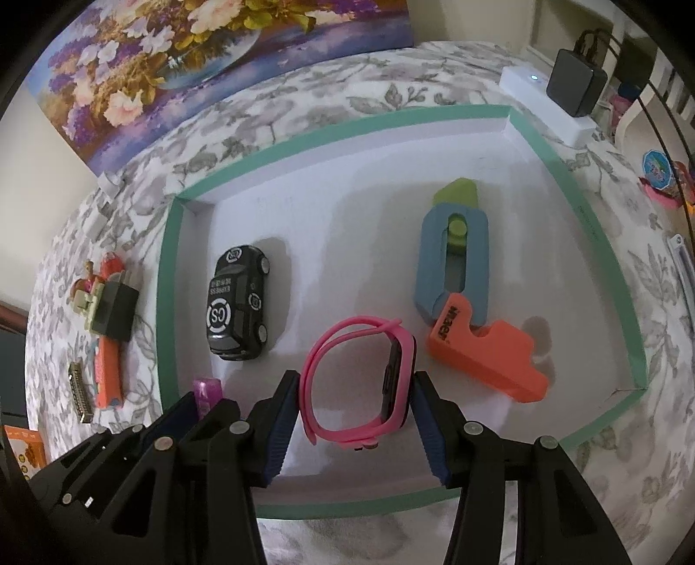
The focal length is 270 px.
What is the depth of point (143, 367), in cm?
17.3
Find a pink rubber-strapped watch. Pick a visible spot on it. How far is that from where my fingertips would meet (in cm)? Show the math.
Where the fingertips would meet: pixel (354, 379), depth ≈ 12.9 cm
Pink rubber-strapped watch: pixel (402, 360), depth ≈ 11.3 cm
Forward = object depth - fingertip depth = 11.3 - 12.9 = -1.6 cm
Right of the fingertips ≈ 2.0 cm
Down from the fingertips ≈ -1.3 cm
Straight-line distance = √(forward² + right² + down²) = √((-1.6)² + 2.0² + (-1.3)²) = 2.9 cm
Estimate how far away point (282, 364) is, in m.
0.149
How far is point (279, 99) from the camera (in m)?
0.232
